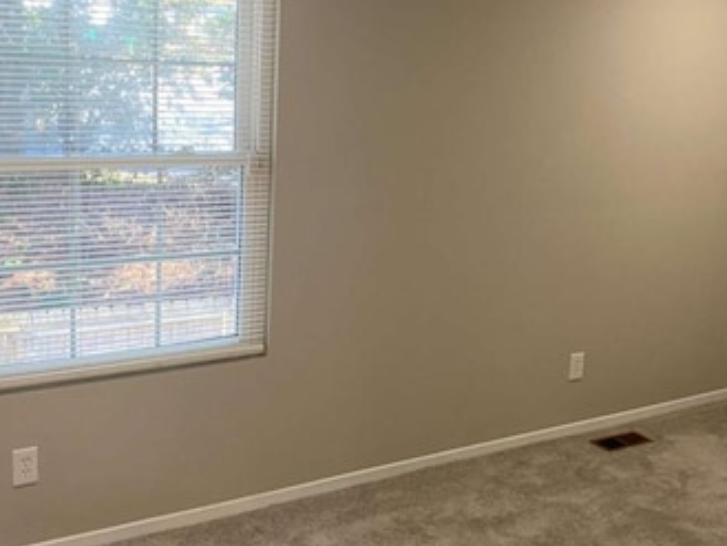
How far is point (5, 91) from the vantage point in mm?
2925

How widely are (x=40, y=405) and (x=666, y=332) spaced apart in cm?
274

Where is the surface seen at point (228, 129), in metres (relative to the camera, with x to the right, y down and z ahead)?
(-0.44, -0.47, 3.30)

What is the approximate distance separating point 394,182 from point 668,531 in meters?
1.59

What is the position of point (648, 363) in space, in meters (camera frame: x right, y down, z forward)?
(1.32, 0.42, 4.51)

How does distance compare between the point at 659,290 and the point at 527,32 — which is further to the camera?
the point at 659,290

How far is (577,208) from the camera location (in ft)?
13.4

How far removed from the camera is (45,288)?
3135mm

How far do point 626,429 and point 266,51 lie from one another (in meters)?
2.37

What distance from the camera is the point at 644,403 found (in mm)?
4556

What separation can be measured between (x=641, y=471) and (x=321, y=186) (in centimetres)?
176

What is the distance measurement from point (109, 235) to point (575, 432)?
2.23m

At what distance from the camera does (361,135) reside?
3.50 metres

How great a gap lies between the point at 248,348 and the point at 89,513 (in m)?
0.73

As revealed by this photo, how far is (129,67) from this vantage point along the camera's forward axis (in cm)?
308

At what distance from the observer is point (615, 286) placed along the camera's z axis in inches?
169

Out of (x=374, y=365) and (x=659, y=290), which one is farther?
(x=659, y=290)

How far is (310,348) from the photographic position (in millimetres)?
3607

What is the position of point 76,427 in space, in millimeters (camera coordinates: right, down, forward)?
(-901, 487, 3257)

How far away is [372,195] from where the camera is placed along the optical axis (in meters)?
3.58
